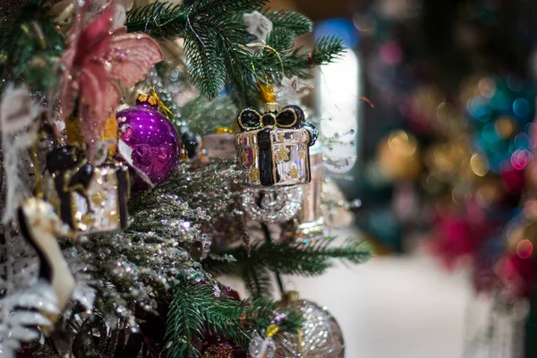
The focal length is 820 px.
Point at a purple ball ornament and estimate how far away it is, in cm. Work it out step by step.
Location: (149, 140)
Edge pixels: (138, 96), (161, 182)
Span in the image = √((161 - 138)² + (182 - 96)²) = 89 px
Physical span ≈ 9.5 cm
Depth = focal length · physical span / span in the image = 820 · 9.5 / 89 = 87.5 cm
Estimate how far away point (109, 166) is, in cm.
76.9
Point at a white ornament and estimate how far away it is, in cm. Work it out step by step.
Location: (272, 203)
Edge pixels: (242, 206), (301, 201)
Span in the image = √((301 - 242)² + (206 - 201)²) = 59 px
Physical span ≈ 6.9 cm
Depth = focal length · physical span / span in the image = 820 · 6.9 / 59 = 95.9 cm
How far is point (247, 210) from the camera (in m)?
0.976
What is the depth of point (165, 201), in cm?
87.7
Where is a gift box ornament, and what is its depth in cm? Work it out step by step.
Location: (89, 191)
Edge pixels: (51, 152), (124, 228)
Span in the image = √((124 - 51)² + (228 - 152)²) = 105 px
Physical span ≈ 9.7 cm
Depth = focal length · physical span / span in the image = 820 · 9.7 / 105 = 75.8 cm
